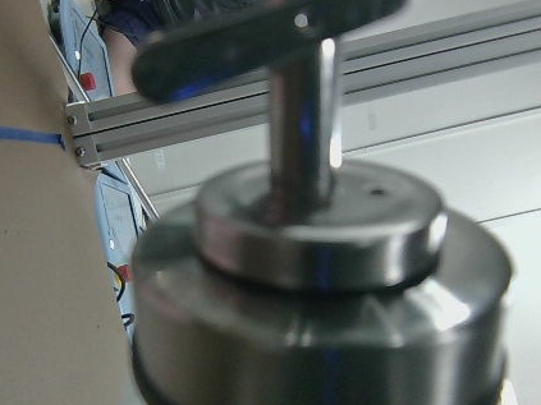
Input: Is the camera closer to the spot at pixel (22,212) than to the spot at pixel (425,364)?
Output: no
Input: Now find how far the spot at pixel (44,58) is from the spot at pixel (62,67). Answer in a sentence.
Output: The 3D distance between the spot at pixel (62,67) and the spot at pixel (44,58) comes to 59 mm.
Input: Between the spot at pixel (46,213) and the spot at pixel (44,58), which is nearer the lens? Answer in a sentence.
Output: Looking at the spot at pixel (44,58) and the spot at pixel (46,213), what sits nearer the lens is the spot at pixel (46,213).
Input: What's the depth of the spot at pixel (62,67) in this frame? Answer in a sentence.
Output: The estimated depth of the spot at pixel (62,67) from the camera is 739 mm.
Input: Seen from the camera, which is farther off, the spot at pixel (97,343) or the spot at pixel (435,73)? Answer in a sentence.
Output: In this photo, of the spot at pixel (97,343) and the spot at pixel (435,73), the more distant one is the spot at pixel (435,73).
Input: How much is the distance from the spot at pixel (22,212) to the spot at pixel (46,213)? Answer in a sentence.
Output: Between the spot at pixel (22,212) and the spot at pixel (46,213), the distance is 48 mm.
